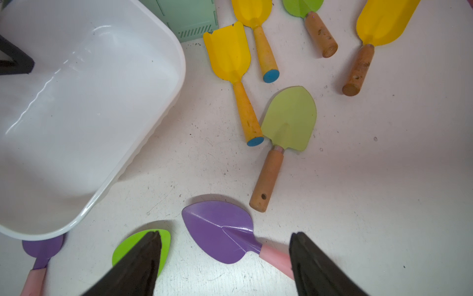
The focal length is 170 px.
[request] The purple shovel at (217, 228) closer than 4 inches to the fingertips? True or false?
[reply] false
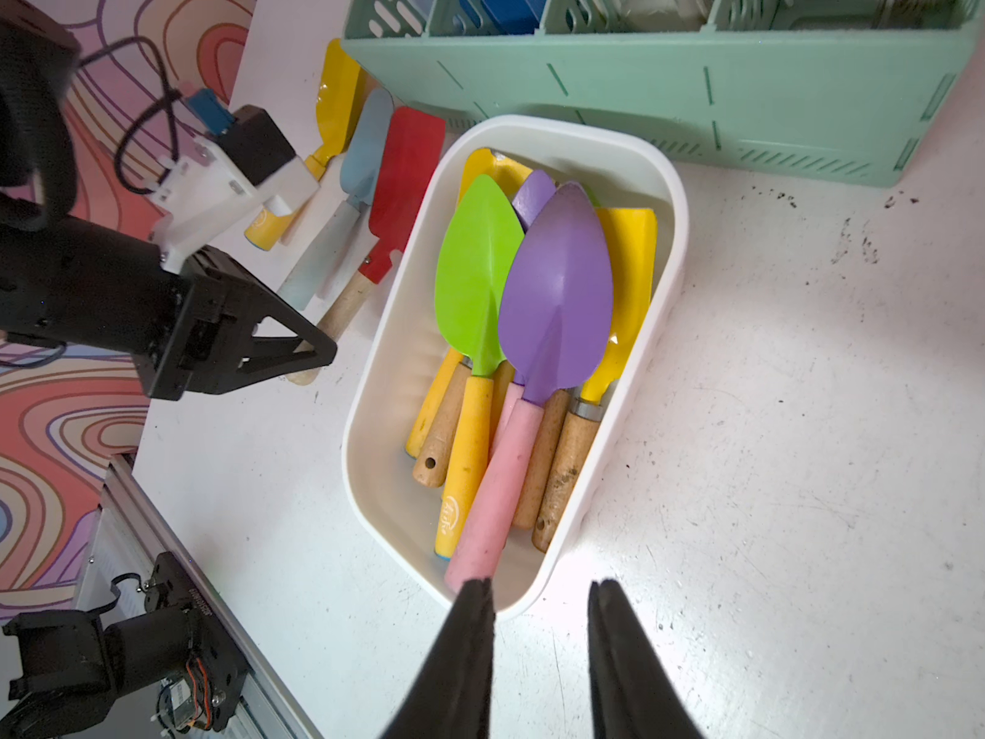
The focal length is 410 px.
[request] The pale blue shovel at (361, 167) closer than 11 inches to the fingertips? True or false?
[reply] false
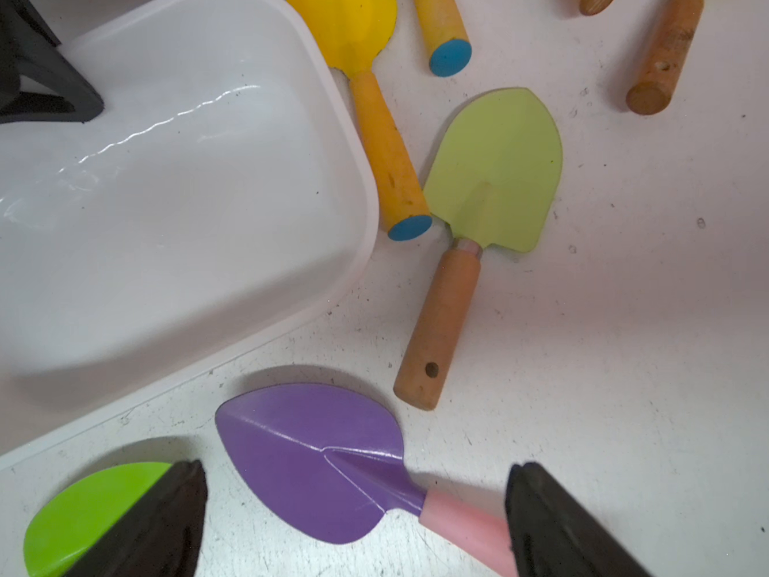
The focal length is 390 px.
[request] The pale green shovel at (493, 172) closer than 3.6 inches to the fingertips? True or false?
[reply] false
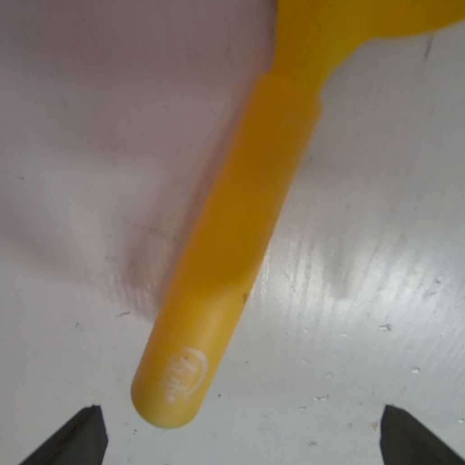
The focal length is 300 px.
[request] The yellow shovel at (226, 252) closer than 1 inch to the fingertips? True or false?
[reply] false
